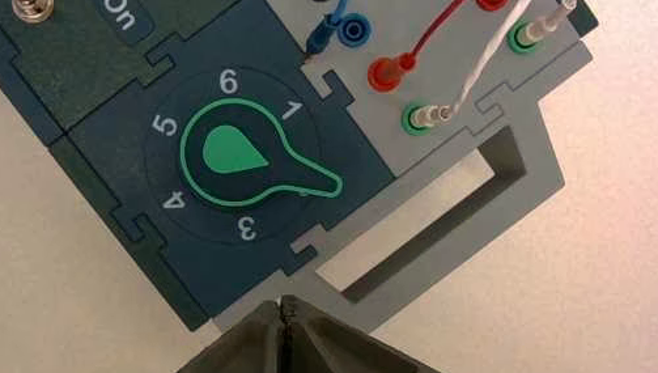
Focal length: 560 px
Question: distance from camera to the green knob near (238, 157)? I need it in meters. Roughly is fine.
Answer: 0.21

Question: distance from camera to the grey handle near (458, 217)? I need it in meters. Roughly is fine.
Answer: 0.26

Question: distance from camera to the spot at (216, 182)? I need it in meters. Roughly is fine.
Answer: 0.21

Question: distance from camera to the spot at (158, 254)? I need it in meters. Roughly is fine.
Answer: 0.23

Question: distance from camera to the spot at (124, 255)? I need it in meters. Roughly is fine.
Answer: 0.30

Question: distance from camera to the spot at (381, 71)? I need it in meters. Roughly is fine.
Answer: 0.24

